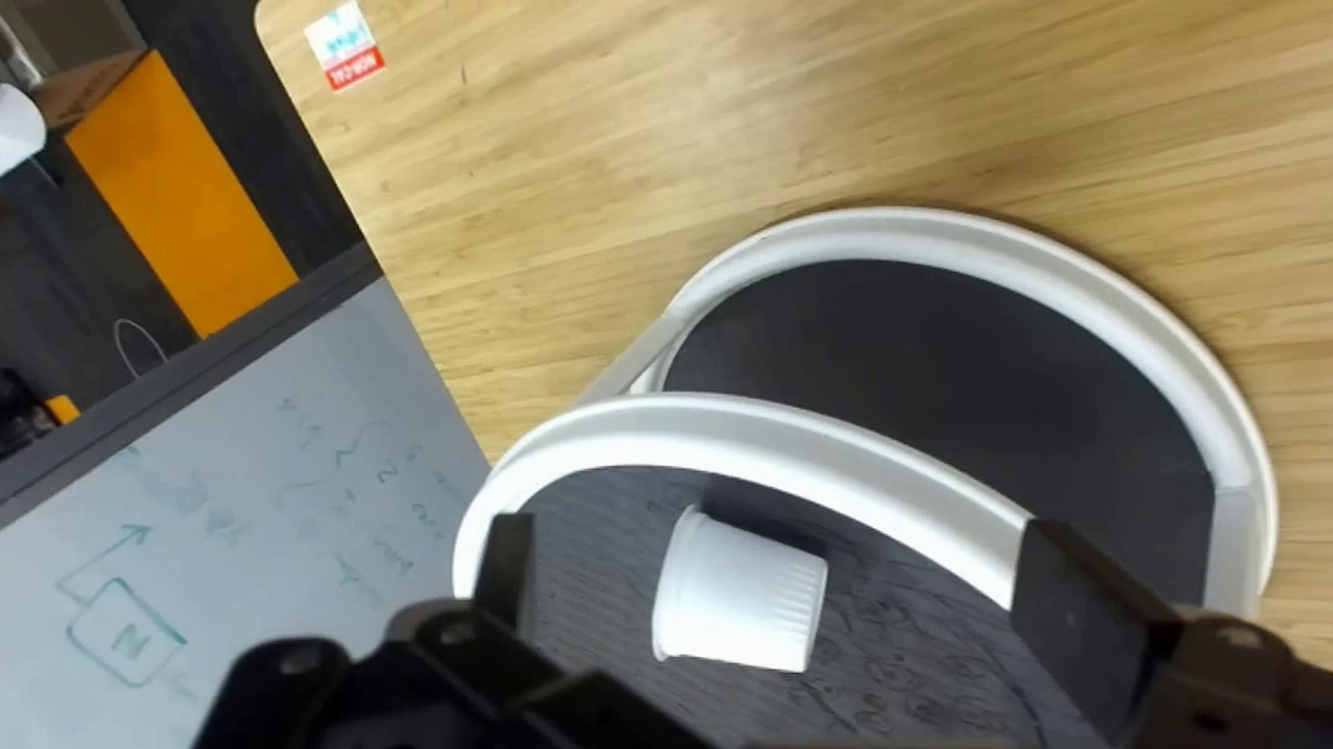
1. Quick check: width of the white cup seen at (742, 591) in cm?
4.9
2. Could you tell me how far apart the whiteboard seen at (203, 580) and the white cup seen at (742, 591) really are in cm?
85.0
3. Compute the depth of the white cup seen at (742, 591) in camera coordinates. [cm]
26.0
